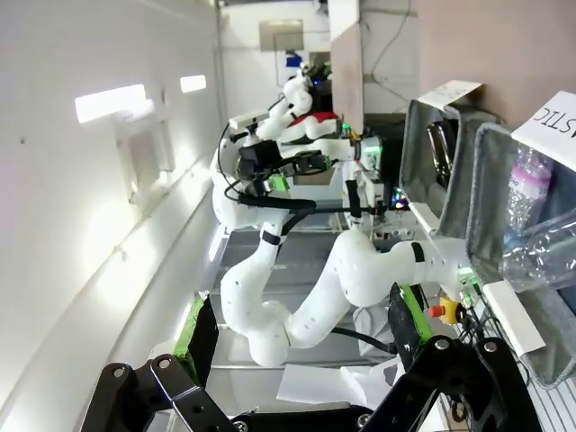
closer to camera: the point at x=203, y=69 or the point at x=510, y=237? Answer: point at x=510, y=237
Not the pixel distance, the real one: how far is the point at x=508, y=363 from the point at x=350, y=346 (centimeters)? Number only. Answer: 324
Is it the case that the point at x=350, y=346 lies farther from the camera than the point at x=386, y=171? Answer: Yes.
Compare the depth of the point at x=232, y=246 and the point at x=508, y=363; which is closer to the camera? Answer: point at x=508, y=363
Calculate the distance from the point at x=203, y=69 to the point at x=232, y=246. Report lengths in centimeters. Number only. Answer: 274
